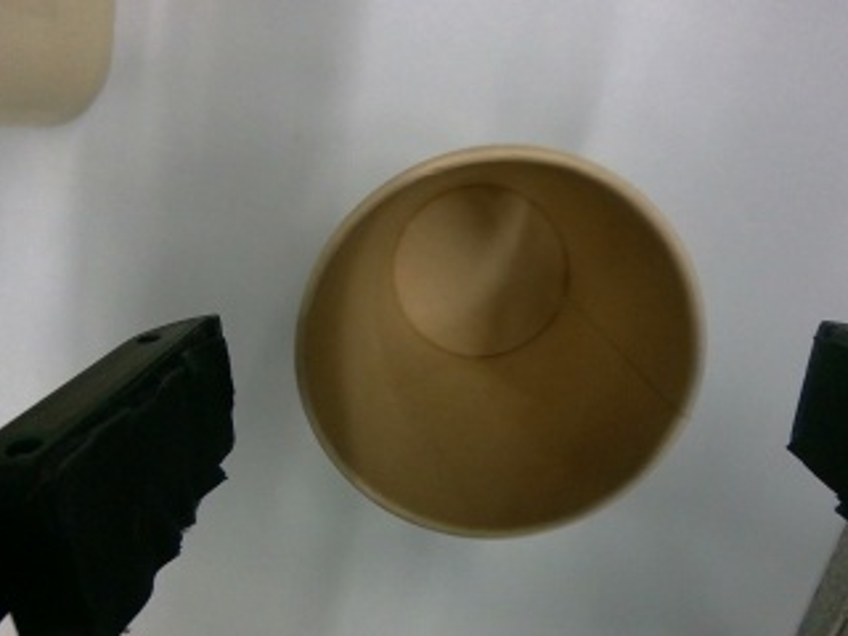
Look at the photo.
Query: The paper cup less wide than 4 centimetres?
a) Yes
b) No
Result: b
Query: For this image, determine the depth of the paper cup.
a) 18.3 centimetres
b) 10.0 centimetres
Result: a
